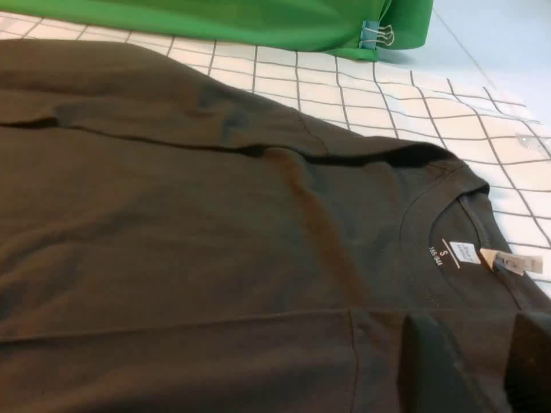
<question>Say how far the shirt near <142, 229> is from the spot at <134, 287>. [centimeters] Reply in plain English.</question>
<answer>5.0 centimetres or so.</answer>
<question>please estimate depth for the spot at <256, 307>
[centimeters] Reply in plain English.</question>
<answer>Roughly 29.9 centimetres from the viewpoint.</answer>
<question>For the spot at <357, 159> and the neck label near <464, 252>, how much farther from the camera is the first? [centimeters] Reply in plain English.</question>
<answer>That's about 7.6 centimetres.</answer>
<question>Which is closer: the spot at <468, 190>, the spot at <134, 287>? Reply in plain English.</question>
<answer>The spot at <134, 287> is nearer the lens.</answer>
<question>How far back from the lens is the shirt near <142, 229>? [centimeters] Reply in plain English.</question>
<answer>Roughly 33.7 centimetres from the viewpoint.</answer>
